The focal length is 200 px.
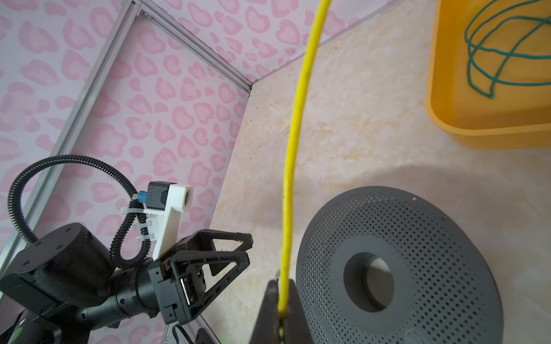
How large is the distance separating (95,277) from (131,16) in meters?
0.66

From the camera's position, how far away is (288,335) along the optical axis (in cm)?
6.3

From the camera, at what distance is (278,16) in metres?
0.53

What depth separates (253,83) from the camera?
82.1cm

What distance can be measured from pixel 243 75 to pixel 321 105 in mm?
463

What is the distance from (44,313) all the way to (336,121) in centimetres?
46.8

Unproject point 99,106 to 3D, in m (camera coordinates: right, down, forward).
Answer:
(-0.474, -0.164, 0.562)

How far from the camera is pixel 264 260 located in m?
0.43

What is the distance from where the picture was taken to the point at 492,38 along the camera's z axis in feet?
0.83

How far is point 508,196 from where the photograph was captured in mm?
203

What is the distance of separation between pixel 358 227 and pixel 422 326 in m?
0.10

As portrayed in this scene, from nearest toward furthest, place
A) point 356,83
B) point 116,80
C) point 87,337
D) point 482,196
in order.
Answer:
point 482,196 → point 87,337 → point 356,83 → point 116,80

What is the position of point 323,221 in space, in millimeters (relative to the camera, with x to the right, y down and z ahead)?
(66, 64, 276)

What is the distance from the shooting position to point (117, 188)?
1.929ft

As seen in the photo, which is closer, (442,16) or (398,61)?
(442,16)

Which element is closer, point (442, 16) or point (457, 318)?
point (457, 318)

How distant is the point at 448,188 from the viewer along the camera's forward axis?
0.24m

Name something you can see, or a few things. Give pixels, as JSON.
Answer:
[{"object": "thin yellow wire", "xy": [293, 135]}]
